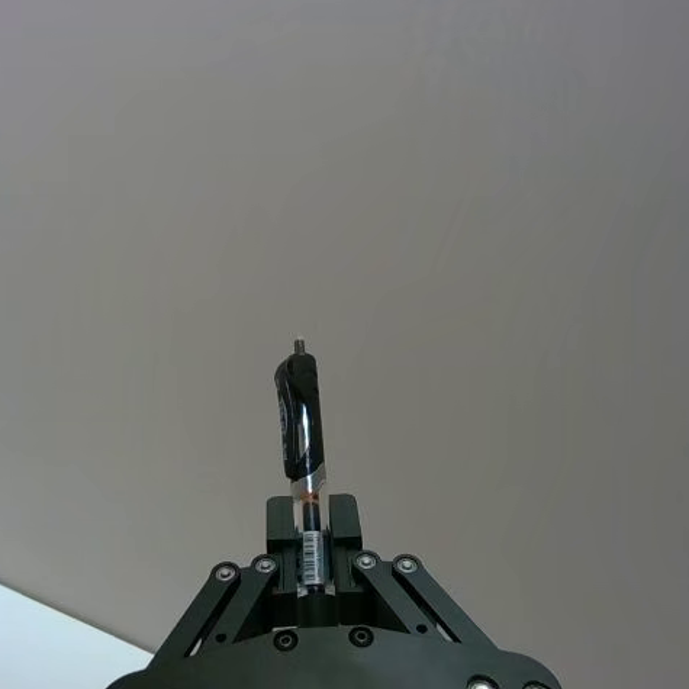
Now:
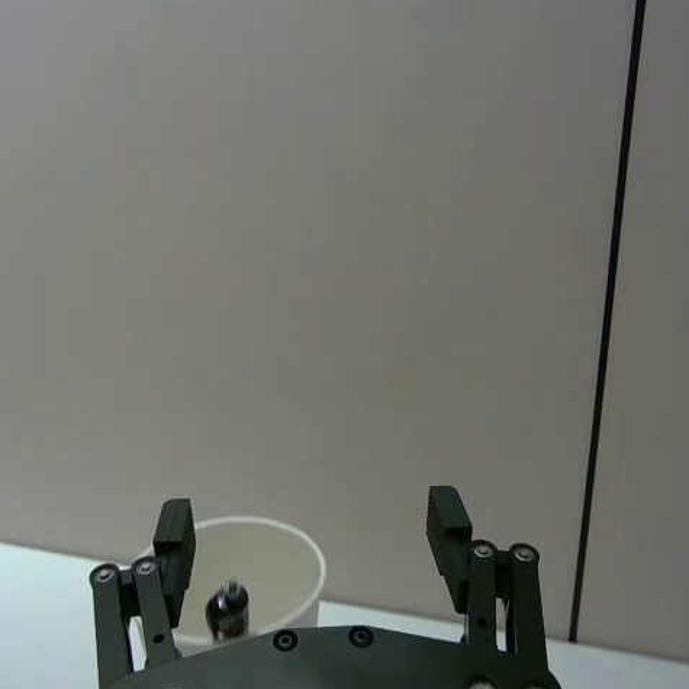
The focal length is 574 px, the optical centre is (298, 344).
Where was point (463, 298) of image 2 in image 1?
[629, 397]
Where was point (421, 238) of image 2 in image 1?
[590, 310]
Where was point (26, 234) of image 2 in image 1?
[85, 207]
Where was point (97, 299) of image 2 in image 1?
[152, 301]
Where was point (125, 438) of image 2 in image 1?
[145, 475]
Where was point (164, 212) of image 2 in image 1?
[260, 213]
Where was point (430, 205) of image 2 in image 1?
[612, 270]
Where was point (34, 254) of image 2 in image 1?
[88, 232]
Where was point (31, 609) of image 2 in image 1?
out of view
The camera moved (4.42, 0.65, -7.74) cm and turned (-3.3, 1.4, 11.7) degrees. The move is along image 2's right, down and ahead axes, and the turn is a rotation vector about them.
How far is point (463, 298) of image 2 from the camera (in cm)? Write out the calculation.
In image 1: (629, 397)
Lens distortion: small
With the camera's turn undone = (629, 397) rotated by (3.3, -1.4, -11.7) degrees = (611, 298)
Shift in x = 611 − 463 = 148 px
Pixels from centre = 611 − 298 = 313 px
Depth = (focal length × move right − pixels from centre × move ahead) ÷ shift = (574 × 4.42 − 313 × (-7.74)) ÷ 148 = (2537.08 − (-2422.62)) ÷ 148 = 4959.7 ÷ 148 = 33.5 cm
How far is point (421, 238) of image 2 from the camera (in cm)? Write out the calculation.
In image 1: (590, 310)
Lens distortion: small
With the camera's turn undone = (590, 310) rotated by (3.3, -1.4, -11.7) degrees = (559, 220)
Shift in x = 559 − 421 = 138 px
Pixels from centre = 559 − 298 = 261 px
Depth = (focal length × move right − pixels from centre × move ahead) ÷ shift = (574 × 4.42 − 261 × (-7.74)) ÷ 138 = (2537.08 − (-2020.14)) ÷ 138 = 4557.22 ÷ 138 = 33.0 cm
